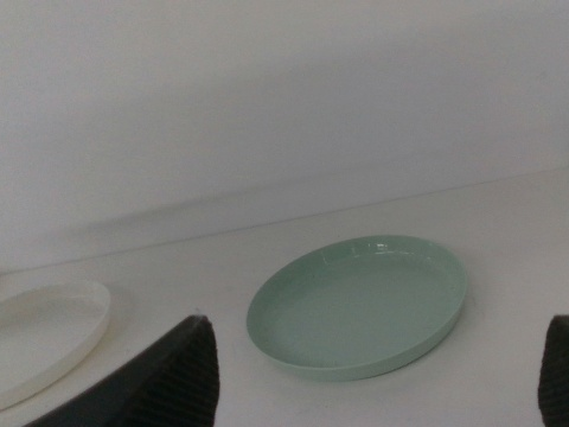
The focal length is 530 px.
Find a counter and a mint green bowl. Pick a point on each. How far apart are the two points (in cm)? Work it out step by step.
Counter: pixel (564, 273), depth ≈ 44.1 cm
Mint green bowl: pixel (357, 305), depth ≈ 45.6 cm
Gap in the image plane ≈ 17.2 cm
Depth gap = 45.6 − 44.1 = 1.5 cm
Distance = √(gap in the image plane² + depth gap²) = √(17.2² + 1.5²) = 17.3 cm
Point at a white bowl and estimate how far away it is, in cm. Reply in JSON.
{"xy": [31, 332], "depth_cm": 53.7}
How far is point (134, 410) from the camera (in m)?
0.080
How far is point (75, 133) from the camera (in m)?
0.613
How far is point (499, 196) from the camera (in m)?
0.601
